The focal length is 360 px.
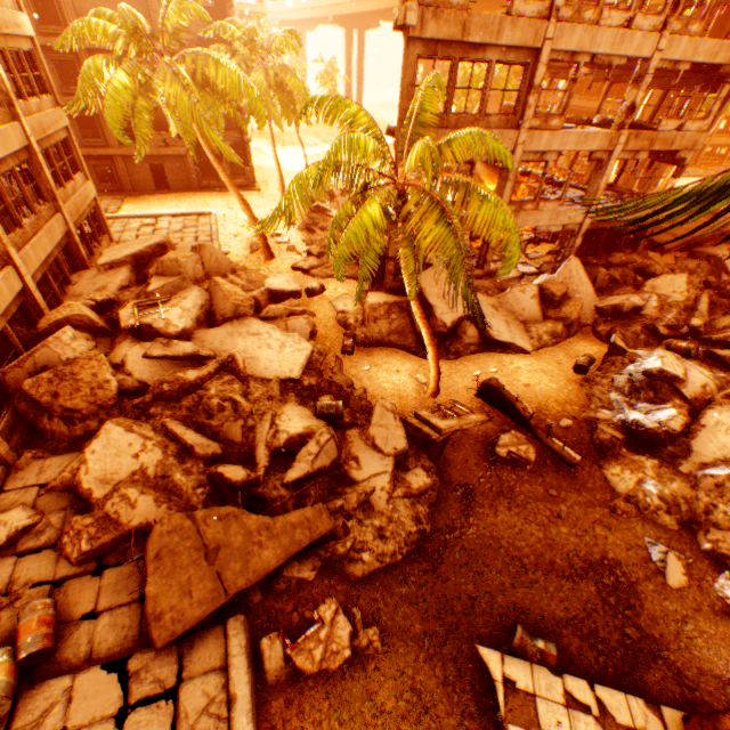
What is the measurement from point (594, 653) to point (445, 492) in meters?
4.47

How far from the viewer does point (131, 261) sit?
48.7 ft

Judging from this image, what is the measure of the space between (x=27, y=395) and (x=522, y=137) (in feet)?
60.0

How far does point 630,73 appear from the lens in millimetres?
19844

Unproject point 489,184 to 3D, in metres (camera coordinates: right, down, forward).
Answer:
(9.26, -13.40, 27.05)

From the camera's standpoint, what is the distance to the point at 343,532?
8.91 metres

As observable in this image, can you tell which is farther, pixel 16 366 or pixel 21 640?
pixel 16 366

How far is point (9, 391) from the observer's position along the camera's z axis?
1002cm

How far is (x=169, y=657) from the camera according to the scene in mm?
6621

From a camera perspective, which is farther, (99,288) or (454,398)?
(99,288)

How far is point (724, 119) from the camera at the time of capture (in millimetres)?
45781

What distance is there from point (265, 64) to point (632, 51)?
20135 millimetres

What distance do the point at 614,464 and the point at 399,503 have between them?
667cm

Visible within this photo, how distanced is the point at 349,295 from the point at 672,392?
41.4ft

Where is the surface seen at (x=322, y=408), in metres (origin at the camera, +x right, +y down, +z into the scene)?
(-1.28, 1.31, 10.89)

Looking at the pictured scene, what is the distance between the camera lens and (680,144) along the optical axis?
16359 mm

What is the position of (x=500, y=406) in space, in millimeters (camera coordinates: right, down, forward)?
(4426, 1363, 11953)

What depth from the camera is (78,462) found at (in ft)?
30.6

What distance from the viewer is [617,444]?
1123 centimetres

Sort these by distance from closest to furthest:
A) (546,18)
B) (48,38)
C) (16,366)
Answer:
(16,366)
(546,18)
(48,38)

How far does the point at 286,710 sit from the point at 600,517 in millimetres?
8628

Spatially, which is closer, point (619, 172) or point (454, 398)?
point (454, 398)

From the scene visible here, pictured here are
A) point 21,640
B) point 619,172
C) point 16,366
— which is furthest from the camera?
point 619,172
